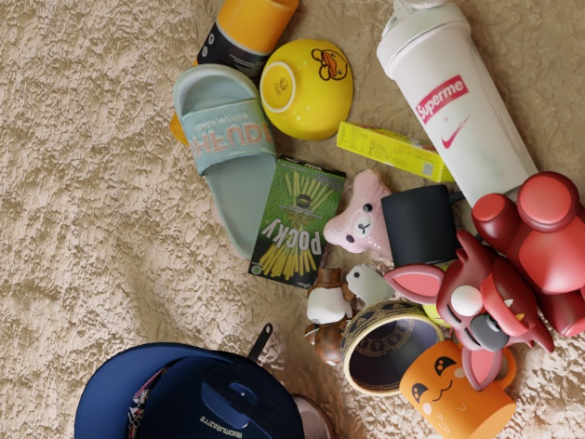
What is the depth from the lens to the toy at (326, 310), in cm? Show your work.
Opposite edges: (332, 267), (326, 363)
Actual size parallel to the image plane ≈ 11.3 cm
Size in the image = √((332 - 326)² + (363 - 267)²) = 96 px
Focal length ≈ 850 px
Distance = focal length × actual size / size in the image = 850 × 11.3 / 96 = 100.1 cm
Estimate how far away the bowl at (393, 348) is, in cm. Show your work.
Opposite edges: (421, 306), (352, 387)
Actual size parallel to the image plane ≈ 11.5 cm
Size in the image = √((421 - 352)² + (387 - 306)²) = 106 px
Distance = focal length × actual size / size in the image = 850 × 11.5 / 106 = 92.2 cm
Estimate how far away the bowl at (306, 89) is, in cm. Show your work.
Opposite edges: (306, 38), (306, 140)
Actual size parallel to the image plane ≈ 11.7 cm
Size in the image = 140 - 38 = 102 px
Distance = focal length × actual size / size in the image = 850 × 11.7 / 102 = 97.5 cm
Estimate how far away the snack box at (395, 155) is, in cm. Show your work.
Opposite edges: (337, 133), (451, 174)
Actual size parallel to the image plane ≈ 13.0 cm
Size in the image = √((451 - 337)² + (174 - 133)²) = 121 px
Distance = focal length × actual size / size in the image = 850 × 13.0 / 121 = 91.3 cm
